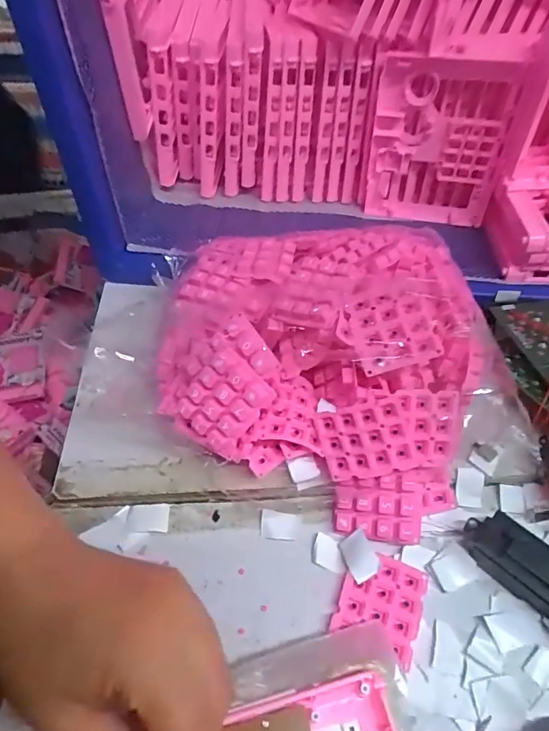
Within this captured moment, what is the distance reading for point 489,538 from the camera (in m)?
0.302

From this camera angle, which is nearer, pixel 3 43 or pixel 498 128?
pixel 498 128

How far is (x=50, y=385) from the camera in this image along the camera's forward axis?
0.879 metres

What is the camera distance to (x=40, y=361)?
2.967 feet

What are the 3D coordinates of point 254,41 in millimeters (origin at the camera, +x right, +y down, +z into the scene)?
(-18, -294, 417)

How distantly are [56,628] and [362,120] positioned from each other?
50.6cm

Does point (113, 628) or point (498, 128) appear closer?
point (113, 628)

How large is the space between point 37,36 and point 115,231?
0.542 ft

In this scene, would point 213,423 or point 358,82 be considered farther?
point 358,82

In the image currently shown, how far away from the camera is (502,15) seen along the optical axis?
414 millimetres

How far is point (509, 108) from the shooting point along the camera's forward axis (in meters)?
0.444

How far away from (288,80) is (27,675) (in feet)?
1.681

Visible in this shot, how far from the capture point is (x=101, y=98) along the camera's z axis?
397mm

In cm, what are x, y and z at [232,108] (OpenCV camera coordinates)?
(-4.3, -26.5, 47.4)

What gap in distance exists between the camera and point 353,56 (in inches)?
17.00

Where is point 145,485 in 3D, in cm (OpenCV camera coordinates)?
(-9.2, 8.6, 33.0)

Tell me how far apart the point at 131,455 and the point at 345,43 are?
41.0 centimetres

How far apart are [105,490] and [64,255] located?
0.936 meters

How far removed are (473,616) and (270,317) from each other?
0.793 feet

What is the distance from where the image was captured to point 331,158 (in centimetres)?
53.0

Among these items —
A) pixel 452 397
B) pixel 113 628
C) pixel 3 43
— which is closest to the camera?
pixel 113 628

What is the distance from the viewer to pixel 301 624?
0.962 feet

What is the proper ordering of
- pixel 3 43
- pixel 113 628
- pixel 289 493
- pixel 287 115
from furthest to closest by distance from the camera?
pixel 3 43
pixel 287 115
pixel 289 493
pixel 113 628
